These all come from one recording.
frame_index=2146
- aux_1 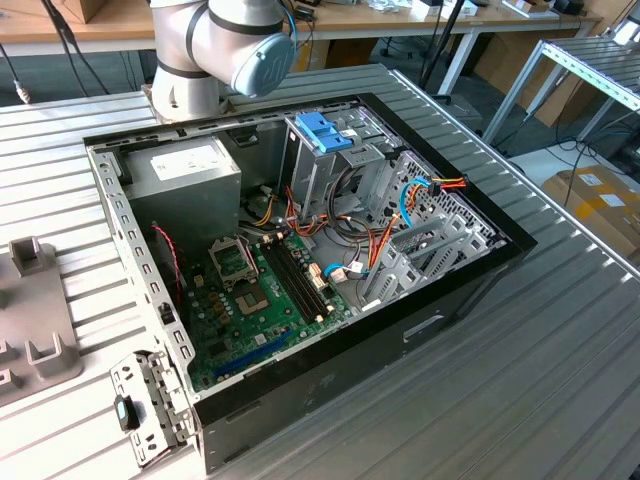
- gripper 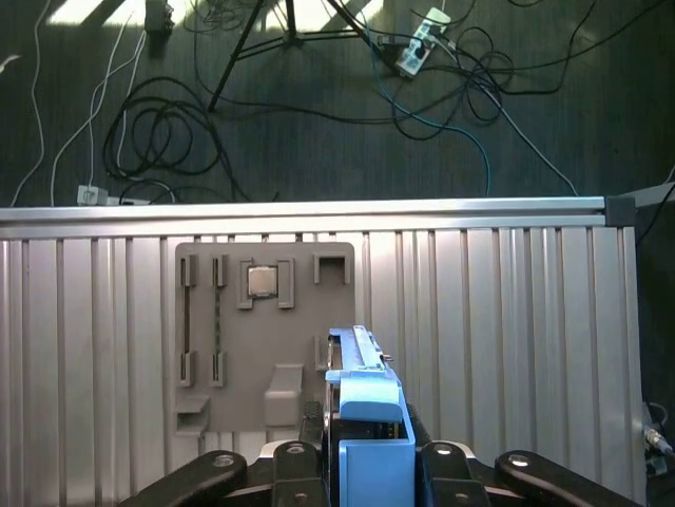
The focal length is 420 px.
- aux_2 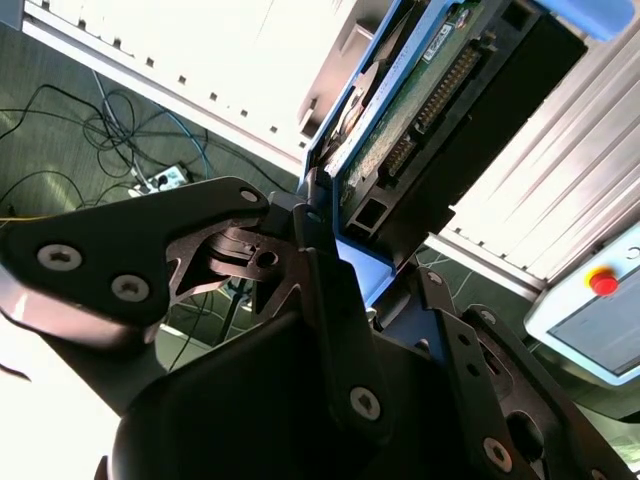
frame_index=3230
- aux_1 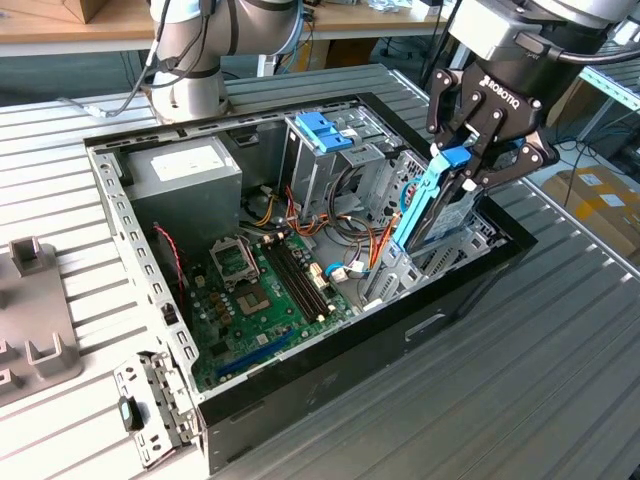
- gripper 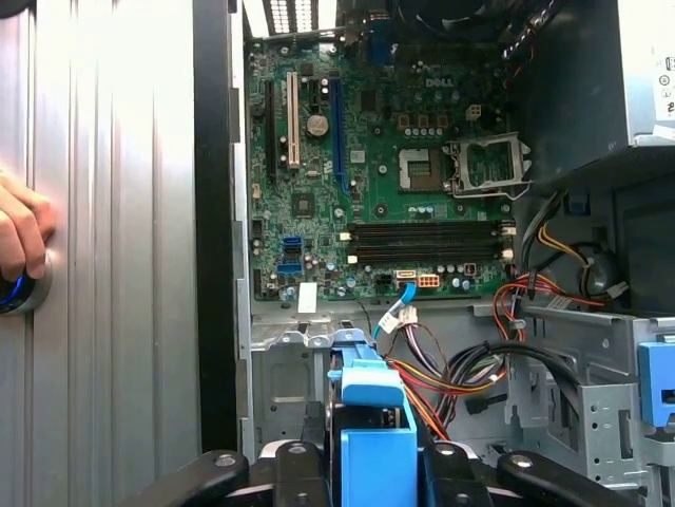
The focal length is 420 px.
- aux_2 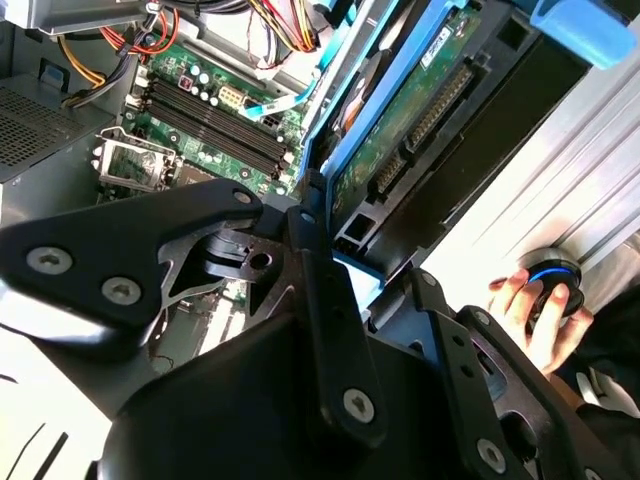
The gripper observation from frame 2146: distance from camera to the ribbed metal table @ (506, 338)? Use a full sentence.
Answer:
The ribbed metal table @ (506, 338) lies at roughly 0.508 metres from the camera.
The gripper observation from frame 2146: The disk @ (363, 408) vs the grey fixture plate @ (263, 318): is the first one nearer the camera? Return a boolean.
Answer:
true
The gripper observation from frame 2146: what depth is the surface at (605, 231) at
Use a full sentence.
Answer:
Measured from the camera, the surface at (605, 231) is 0.516 metres away.
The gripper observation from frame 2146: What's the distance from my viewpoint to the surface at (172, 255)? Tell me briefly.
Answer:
The surface at (172, 255) sits 0.491 metres from the camera.
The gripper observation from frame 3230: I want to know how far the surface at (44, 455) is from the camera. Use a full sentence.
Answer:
The picture puts the surface at (44, 455) at a depth of 0.386 metres.
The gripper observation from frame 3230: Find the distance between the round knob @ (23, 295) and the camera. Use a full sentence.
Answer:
Looking through the camera, the round knob @ (23, 295) is about 0.368 metres away.
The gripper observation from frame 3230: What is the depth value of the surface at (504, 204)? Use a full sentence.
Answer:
Measured from the camera, the surface at (504, 204) is 0.394 metres away.
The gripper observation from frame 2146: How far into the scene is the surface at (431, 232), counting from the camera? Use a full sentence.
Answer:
From where the picture was taken, the surface at (431, 232) is about 0.510 metres away.
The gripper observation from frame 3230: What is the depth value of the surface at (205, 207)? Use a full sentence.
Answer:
In camera coordinates, the surface at (205, 207) has a depth of 0.225 metres.
